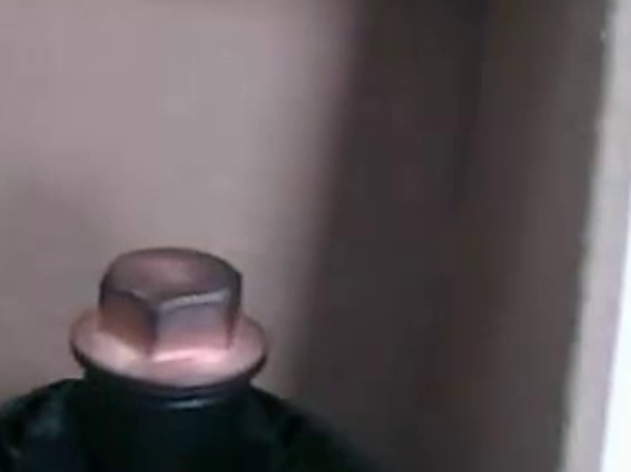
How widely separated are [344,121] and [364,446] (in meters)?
0.05

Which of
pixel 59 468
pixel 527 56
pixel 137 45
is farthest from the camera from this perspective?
pixel 137 45

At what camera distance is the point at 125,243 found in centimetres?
15.5

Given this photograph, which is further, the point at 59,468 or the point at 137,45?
the point at 137,45

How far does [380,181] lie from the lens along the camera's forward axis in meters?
0.16

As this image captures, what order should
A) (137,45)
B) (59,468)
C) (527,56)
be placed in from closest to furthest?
(59,468) → (527,56) → (137,45)

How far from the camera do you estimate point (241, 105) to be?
0.16m

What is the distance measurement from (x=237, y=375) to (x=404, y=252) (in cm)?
4.9

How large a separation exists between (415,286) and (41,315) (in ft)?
0.19

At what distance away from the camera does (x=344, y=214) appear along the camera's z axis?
157 mm

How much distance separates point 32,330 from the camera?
0.494ft

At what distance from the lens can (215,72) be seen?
0.16 meters

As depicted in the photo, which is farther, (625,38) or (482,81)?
(482,81)

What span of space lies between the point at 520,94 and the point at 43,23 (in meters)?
0.08

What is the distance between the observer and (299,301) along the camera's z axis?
15.3 centimetres

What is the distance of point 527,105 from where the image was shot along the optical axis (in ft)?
0.45

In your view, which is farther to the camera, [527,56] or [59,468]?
[527,56]

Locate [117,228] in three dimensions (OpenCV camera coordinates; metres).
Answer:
(-0.031, -0.001, 0.155)

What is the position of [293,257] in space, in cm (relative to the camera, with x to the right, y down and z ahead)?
(-0.3, 0.3, 15.5)

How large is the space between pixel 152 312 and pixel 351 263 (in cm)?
5.2

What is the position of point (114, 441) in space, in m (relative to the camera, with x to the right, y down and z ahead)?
(-0.023, 0.024, 0.114)

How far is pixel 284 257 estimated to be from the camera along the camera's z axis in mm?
155

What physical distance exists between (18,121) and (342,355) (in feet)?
0.21
